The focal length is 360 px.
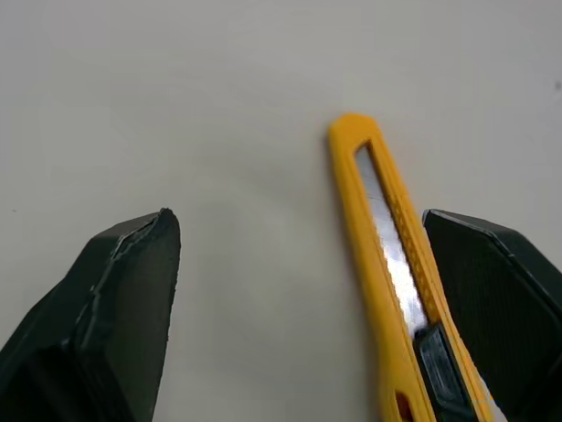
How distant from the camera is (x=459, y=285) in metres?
0.08

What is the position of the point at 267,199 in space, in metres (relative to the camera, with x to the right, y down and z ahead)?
(-0.006, -0.005, 0.147)

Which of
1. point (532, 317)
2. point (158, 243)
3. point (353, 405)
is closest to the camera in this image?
point (532, 317)

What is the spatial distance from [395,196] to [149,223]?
100 mm

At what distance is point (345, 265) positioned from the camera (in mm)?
135

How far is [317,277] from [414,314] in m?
0.04

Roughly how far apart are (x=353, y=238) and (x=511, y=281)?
2.99 inches

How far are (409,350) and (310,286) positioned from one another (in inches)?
1.54

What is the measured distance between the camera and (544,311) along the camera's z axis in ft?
0.19

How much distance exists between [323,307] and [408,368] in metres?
0.03

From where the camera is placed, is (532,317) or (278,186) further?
(278,186)

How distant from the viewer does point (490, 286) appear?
0.07 metres

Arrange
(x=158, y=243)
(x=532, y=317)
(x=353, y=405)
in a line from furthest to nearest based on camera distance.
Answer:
(x=353, y=405) → (x=158, y=243) → (x=532, y=317)

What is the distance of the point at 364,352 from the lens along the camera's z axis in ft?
0.40

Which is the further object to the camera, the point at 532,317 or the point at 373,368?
the point at 373,368

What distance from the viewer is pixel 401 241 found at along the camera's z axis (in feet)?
0.45

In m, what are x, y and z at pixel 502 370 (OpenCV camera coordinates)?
(0.042, 0.030, 0.067)

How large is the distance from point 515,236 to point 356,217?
74 mm

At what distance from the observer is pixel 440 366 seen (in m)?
0.12

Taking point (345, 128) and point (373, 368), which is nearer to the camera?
point (373, 368)

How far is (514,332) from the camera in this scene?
0.06 m

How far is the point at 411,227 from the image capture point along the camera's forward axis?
13.8 cm

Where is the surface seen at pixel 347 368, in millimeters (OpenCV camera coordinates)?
(22, 52, 118)
